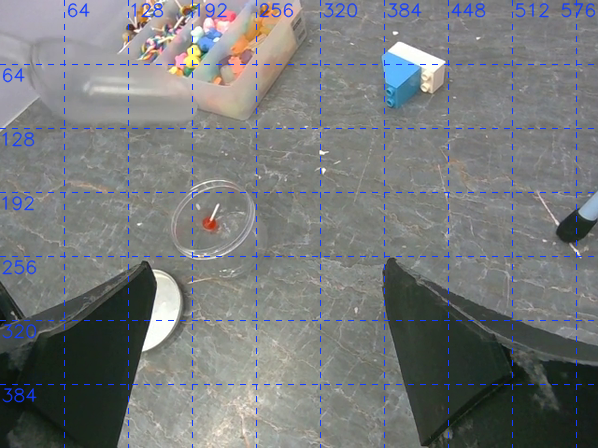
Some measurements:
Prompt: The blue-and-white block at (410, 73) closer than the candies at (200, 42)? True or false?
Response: true

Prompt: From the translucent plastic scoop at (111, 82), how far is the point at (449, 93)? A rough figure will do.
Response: Estimated: 35 cm.

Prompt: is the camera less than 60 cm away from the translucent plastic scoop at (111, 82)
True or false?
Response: true

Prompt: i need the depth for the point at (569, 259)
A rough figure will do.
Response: Depth: 34 cm.

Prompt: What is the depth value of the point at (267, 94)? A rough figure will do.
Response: Estimated at 52 cm.

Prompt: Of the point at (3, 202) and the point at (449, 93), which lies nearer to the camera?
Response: The point at (449, 93), I think.

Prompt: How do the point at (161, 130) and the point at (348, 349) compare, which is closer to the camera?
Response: The point at (348, 349) is the nearer one.

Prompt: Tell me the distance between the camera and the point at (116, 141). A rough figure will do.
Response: The depth is 54 cm.

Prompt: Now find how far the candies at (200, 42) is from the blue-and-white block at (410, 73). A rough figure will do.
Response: approx 29 cm

